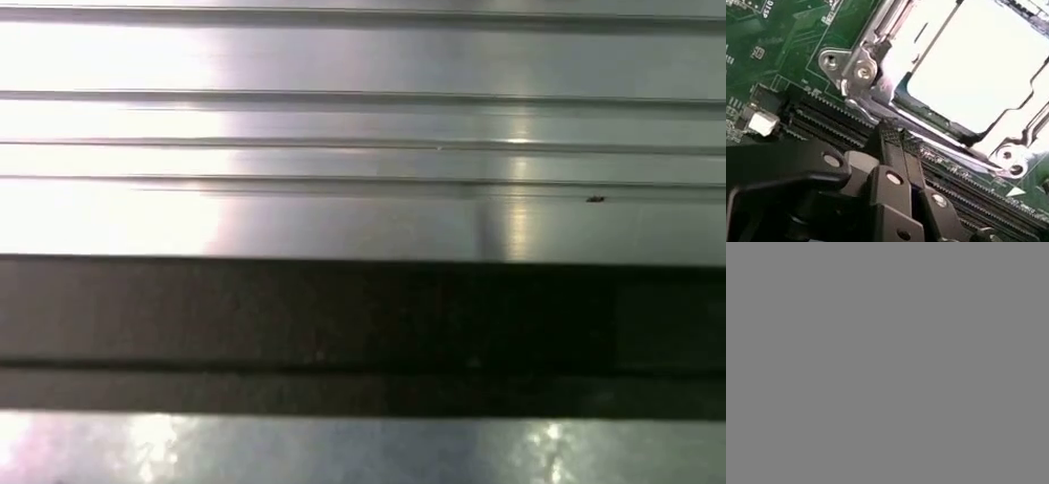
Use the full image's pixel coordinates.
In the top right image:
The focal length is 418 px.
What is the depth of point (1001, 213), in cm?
19.6
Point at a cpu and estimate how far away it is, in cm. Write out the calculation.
Pixel: (978, 66)
Edge pixels: (947, 118), (1017, 14)
Apparent span = √((1017 - 947)² + (118 - 14)²) = 125 px
Physical span ≈ 4.3 cm
Distance = focal length · physical span / apparent span = 418 · 4.3 / 125 = 14.4 cm
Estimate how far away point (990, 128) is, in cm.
16.7
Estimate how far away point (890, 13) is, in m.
0.14
